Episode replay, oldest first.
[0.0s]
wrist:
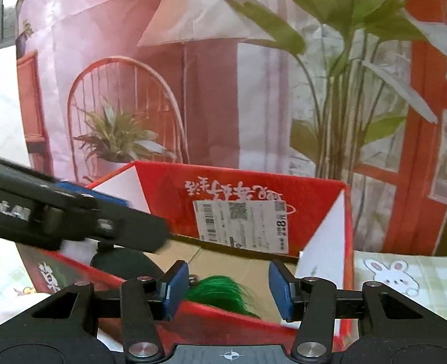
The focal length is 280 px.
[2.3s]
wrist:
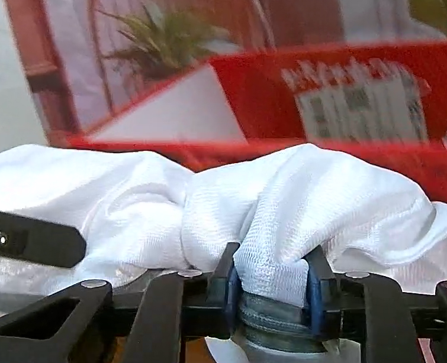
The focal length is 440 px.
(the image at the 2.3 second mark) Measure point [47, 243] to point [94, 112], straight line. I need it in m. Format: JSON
{"value_m": 0.868}

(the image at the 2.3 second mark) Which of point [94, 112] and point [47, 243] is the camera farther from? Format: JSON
{"value": "point [94, 112]"}

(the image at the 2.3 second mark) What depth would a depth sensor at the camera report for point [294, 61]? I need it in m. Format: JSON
{"value_m": 0.465}

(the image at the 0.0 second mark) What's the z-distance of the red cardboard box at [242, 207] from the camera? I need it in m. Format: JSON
{"value_m": 0.391}

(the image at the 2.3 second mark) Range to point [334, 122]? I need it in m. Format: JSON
{"value_m": 0.476}

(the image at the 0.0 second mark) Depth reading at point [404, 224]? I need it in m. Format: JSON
{"value_m": 0.429}

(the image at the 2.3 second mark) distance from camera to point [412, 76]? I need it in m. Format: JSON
{"value_m": 0.406}

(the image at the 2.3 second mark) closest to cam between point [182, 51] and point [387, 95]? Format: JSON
{"value": "point [387, 95]"}

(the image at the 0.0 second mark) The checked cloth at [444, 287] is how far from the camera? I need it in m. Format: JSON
{"value_m": 0.306}

